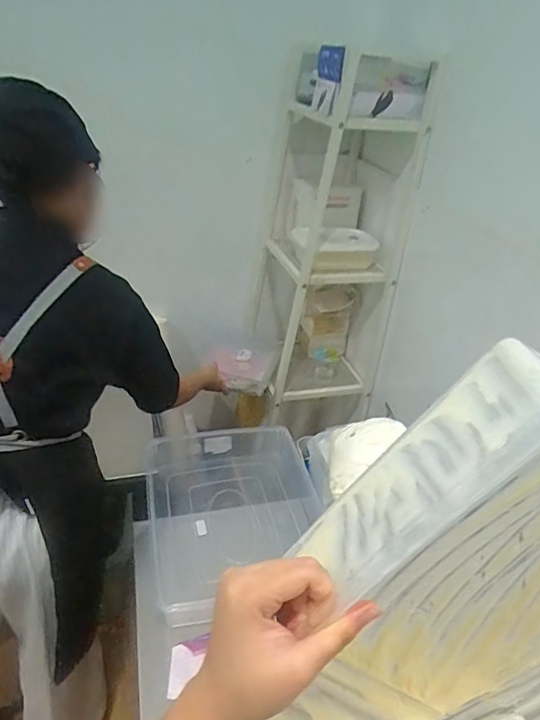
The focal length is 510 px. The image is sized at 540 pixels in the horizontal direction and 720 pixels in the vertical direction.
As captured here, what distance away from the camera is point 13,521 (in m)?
0.754

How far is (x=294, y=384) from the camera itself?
61.31 inches

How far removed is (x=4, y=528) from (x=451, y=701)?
2.087ft

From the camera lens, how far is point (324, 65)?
1177 millimetres

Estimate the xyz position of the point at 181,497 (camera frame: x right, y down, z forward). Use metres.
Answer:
(-0.183, 0.285, 1.042)

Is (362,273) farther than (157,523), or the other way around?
(362,273)

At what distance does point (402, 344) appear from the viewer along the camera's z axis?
1479 mm

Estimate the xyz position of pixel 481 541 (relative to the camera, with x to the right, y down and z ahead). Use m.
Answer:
(0.169, 0.145, 0.399)

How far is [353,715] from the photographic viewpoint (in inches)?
17.93

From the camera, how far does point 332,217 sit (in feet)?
5.032

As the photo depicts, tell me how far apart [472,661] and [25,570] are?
2.145 feet

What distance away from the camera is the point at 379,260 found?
140.2cm

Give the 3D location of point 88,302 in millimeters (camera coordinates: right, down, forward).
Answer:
(-289, -91, 814)

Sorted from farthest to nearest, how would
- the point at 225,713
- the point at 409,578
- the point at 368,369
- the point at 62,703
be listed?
the point at 368,369
the point at 62,703
the point at 409,578
the point at 225,713

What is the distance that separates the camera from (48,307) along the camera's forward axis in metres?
0.775

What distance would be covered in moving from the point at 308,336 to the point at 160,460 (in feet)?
2.589

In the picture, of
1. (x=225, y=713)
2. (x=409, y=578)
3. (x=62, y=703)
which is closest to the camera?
(x=225, y=713)

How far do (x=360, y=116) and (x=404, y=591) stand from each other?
1.089m

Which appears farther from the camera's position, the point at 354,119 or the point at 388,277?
the point at 388,277

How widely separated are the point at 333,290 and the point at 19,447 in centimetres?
103.3

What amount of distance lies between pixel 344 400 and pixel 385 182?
755 millimetres

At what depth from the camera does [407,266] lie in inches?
53.23

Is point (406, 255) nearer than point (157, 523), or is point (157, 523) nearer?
point (157, 523)
